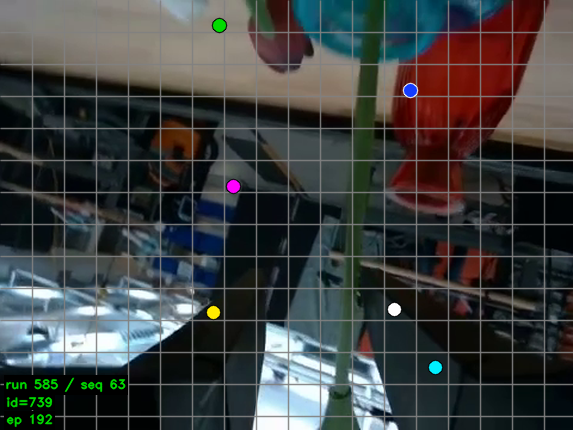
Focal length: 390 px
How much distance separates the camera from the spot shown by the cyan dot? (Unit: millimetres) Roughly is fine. Somewhere near 66 millimetres.
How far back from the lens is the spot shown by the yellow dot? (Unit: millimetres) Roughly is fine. I'd say 75 millimetres.
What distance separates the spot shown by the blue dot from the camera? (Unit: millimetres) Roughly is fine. I'd estimate 180 millimetres.
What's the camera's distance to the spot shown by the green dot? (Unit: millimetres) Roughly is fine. About 284 millimetres.
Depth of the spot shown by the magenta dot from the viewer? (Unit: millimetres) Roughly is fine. The spot shown by the magenta dot sits about 4882 millimetres away.
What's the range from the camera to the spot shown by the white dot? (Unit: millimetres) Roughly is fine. The spot shown by the white dot sits about 82 millimetres away.
